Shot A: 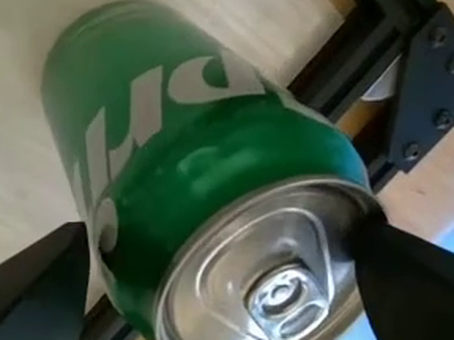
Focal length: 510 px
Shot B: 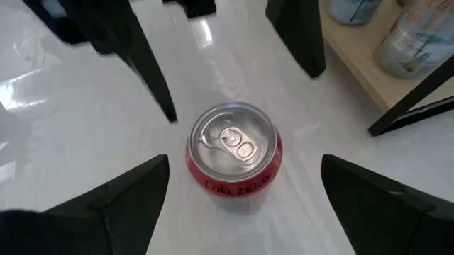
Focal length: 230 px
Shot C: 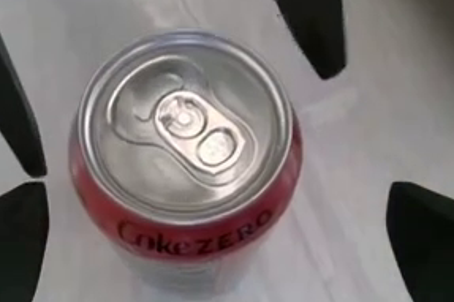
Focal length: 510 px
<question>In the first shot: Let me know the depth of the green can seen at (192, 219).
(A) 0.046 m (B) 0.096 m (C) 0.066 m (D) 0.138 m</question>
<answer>B</answer>
